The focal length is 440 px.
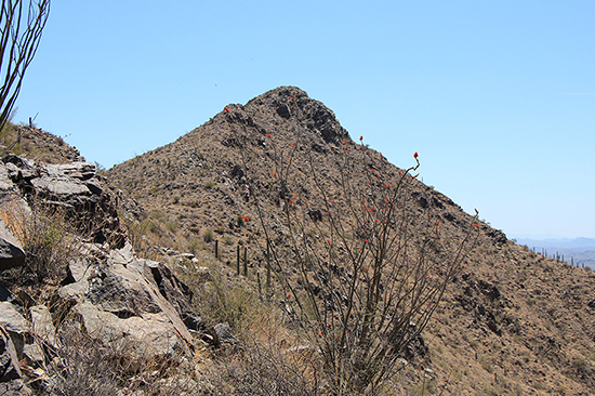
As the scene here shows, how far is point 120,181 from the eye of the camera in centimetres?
2944

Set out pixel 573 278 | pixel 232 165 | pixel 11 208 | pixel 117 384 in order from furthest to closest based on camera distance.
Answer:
1. pixel 573 278
2. pixel 232 165
3. pixel 11 208
4. pixel 117 384

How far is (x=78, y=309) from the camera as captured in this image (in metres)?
3.95

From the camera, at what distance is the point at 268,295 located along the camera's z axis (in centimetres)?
836

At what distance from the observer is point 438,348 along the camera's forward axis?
2371 centimetres

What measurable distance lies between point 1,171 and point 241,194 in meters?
24.4

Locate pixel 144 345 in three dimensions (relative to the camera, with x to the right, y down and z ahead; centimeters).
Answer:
(-135, 130, 392)

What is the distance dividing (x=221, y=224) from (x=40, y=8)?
17.7m

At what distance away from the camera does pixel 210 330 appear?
19.1ft

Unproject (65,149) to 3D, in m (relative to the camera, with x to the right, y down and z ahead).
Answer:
(-7.26, -1.51, 13.73)

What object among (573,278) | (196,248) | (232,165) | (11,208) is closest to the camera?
(11,208)

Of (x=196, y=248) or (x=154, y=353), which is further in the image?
(x=196, y=248)

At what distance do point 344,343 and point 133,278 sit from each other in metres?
2.92

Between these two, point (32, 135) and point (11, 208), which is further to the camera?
point (32, 135)

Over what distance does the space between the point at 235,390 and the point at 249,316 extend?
2.04 m

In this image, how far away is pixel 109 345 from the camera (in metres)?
3.65

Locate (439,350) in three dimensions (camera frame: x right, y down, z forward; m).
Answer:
(7.51, 8.02, 23.69)

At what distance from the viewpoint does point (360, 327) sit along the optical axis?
646 cm

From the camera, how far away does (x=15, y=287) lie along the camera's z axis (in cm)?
395

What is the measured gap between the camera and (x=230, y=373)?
472 cm

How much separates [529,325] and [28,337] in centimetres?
3402

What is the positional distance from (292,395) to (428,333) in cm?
2220

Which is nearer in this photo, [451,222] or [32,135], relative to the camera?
[32,135]
